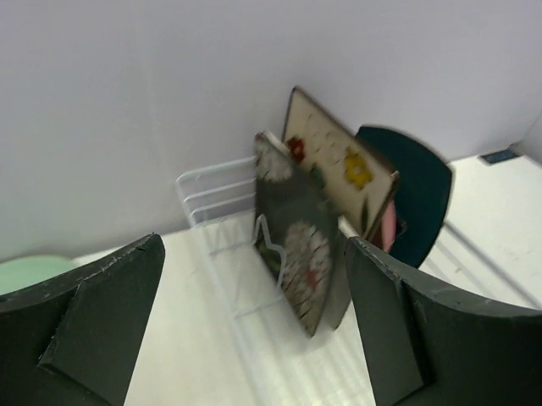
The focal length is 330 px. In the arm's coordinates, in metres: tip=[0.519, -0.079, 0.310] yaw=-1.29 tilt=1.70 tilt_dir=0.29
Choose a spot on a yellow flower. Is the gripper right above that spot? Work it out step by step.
Yellow flower: pixel (358, 173)
Where the gripper would land: below the picture
Offset right in the picture: about 0.111 m
Offset up in the picture: about 0.191 m
Picture right, in the arm's axes = (cos(yaw), sin(yaw)) = (cos(-1.29), sin(-1.29)) = (0.277, -0.961)
Picture up, in the arm's axes = (-sin(yaw), cos(yaw)) = (0.961, 0.277)
Move = offset right * picture right + offset up * picture up = 0.111 * (0.277, -0.961) + 0.191 * (0.961, 0.277) = (0.214, -0.054) m
Target = tip + move = (0.519, -0.079) + (0.214, -0.054) = (0.733, -0.133) m
Distance to move = sqrt(0.214^2 + (-0.054)^2) = 0.221 m
Lined up (within 0.02 m)? 0.221 >= 0.02, so no
